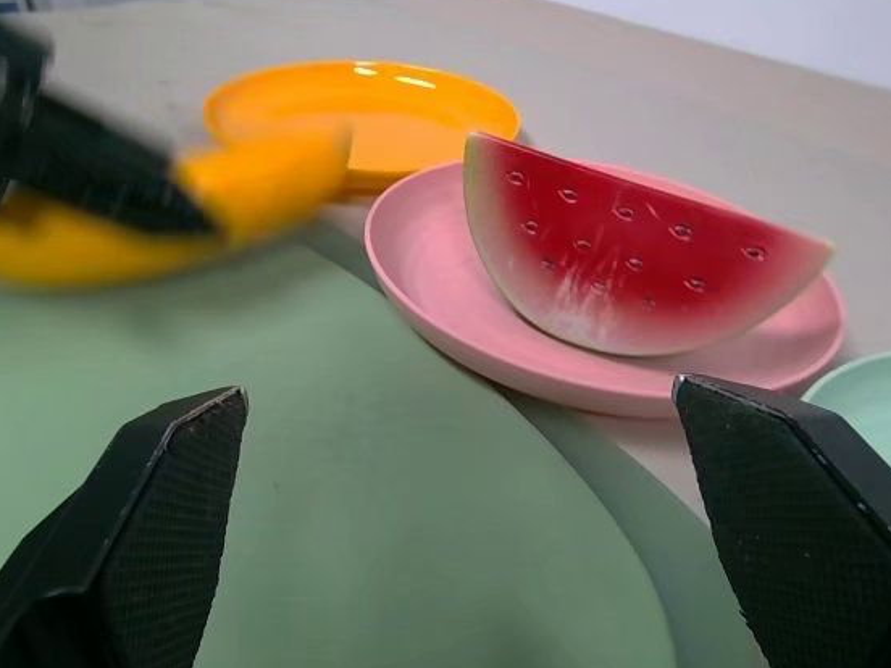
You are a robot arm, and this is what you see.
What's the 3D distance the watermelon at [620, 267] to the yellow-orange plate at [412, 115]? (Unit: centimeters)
Roughly 25.4 centimeters in a straight line.
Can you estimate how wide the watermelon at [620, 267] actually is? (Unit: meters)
Probably around 0.063 meters.
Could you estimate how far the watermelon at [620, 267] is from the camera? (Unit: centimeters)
22.8 centimeters.
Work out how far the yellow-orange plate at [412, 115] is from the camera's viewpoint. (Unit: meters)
0.432 meters or so.
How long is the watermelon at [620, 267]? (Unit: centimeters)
About 11.3 centimeters, I think.
